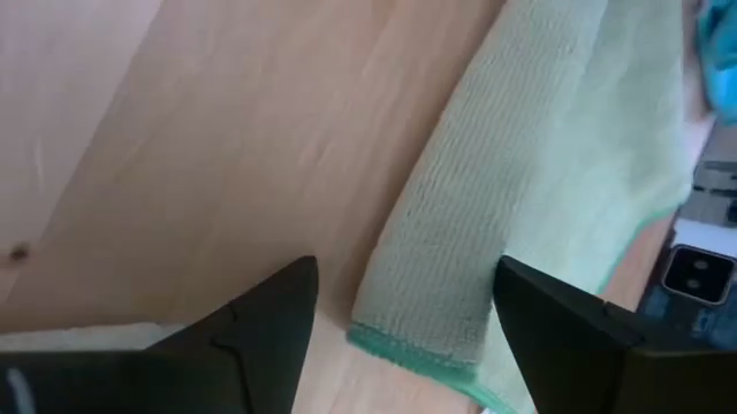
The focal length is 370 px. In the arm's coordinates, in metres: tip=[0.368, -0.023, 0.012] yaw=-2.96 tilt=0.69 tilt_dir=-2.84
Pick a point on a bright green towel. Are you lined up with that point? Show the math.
Bright green towel: at (541, 208)
Going straight down, the gripper lands at: (405, 274)
Gap right in the image ≈ 0.088 m
Gap up in the image ≈ 0.003 m
Image right, in the arm's axes = (cos(yaw), sin(yaw)) = (cos(-2.96), sin(-2.96)) = (-0.984, -0.181)
Image up, in the arm's axes = (-sin(yaw), cos(yaw)) = (0.181, -0.984)
Move = gap right × image right + gap up × image up = 0.088 × (-0.984, -0.181) + 0.003 × (0.181, -0.984) = (-0.086, -0.019) m
Target = tip + move = (0.368, -0.023) + (-0.086, -0.019) = (0.282, -0.042) m
Length of the move = √((-0.086)² + (-0.019)²) = 0.088 m
Lined up (within 0.02 m)? 0.088 ≥ 0.02, so no
